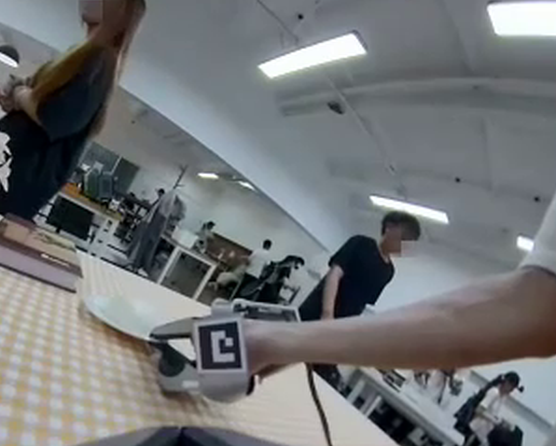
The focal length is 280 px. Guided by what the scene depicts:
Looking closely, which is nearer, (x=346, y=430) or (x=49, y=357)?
(x=49, y=357)

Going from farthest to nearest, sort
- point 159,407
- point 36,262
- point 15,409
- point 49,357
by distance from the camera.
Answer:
point 36,262, point 159,407, point 49,357, point 15,409

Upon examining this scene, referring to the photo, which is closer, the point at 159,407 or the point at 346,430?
the point at 159,407

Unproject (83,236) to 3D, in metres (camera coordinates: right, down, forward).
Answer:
(-2.378, 0.071, 2.957)

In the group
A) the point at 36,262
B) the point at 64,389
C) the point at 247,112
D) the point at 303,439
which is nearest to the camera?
the point at 64,389

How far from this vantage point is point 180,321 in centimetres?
34.1

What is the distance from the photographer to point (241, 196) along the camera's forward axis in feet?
19.025

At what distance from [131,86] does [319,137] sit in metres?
2.930

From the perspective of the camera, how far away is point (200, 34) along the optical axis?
11.076 ft

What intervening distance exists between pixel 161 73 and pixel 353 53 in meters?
2.245

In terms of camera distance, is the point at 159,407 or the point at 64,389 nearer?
the point at 64,389

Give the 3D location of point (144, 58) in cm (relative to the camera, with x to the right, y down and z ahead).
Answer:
(-142.6, -207.1, 304.7)

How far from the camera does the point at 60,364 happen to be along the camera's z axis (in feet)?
0.601

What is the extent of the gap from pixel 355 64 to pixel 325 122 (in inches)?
46.02

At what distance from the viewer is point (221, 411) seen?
301 millimetres

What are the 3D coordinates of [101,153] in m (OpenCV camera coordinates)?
(-2.974, -1.376, 4.374)

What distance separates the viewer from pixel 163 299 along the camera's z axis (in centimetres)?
64.7

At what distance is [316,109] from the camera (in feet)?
13.265

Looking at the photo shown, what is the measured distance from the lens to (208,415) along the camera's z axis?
10.81 inches

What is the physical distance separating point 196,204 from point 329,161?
2545 mm

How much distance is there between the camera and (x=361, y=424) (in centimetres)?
60.6

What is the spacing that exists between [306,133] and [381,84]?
1.758 meters
